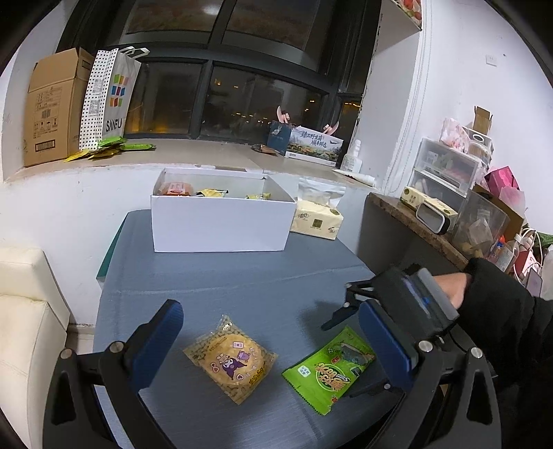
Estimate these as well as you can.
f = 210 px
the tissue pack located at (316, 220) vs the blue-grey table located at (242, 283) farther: tissue pack
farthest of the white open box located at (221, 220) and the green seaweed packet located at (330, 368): white open box
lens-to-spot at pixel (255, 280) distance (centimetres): 38
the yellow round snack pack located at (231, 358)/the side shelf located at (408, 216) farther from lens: side shelf
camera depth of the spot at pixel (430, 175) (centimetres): 73
